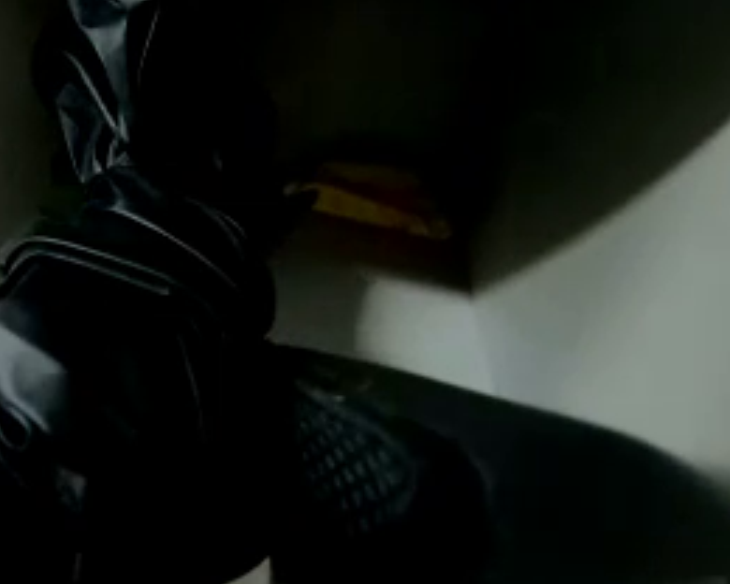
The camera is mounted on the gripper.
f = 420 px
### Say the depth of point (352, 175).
36.0 cm

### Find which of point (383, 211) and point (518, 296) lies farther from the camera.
Point (383, 211)

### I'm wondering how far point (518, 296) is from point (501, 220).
6.1 cm

